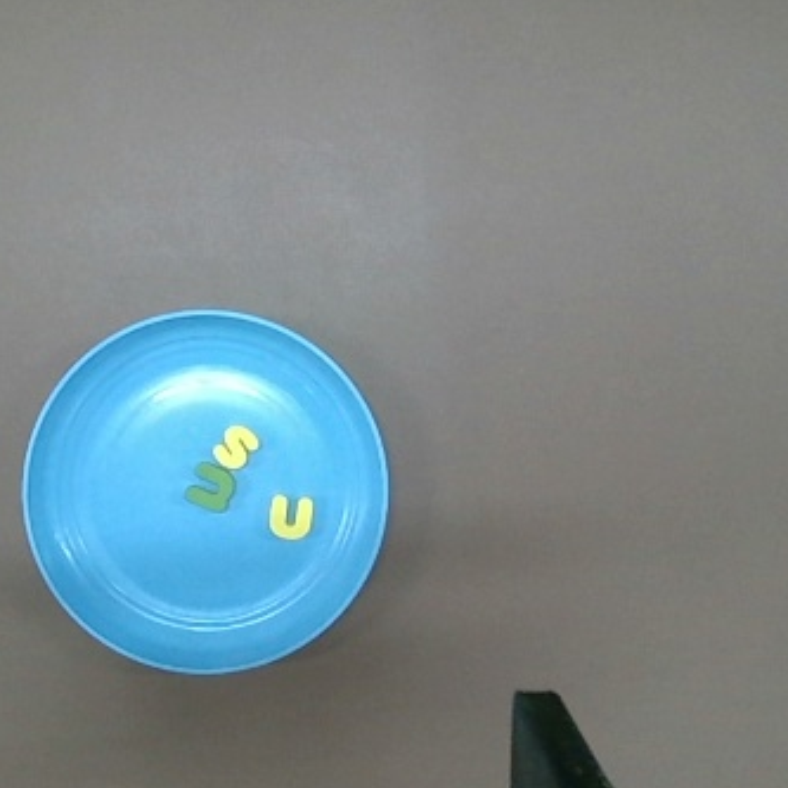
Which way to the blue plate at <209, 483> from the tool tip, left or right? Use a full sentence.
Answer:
Compared with the jaws, the blue plate at <209, 483> is off to the left.
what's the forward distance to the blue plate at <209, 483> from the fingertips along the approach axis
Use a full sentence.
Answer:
Along the tool axis, the blue plate at <209, 483> sits beyond the tool tip by 34.8 centimeters.
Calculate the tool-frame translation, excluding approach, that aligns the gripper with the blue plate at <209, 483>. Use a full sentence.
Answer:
In the tool frame, pointing the fingers straight at the blue plate at <209, 483> calls for a shift of 4.3 centimeters left and 3.6 centimeters down.
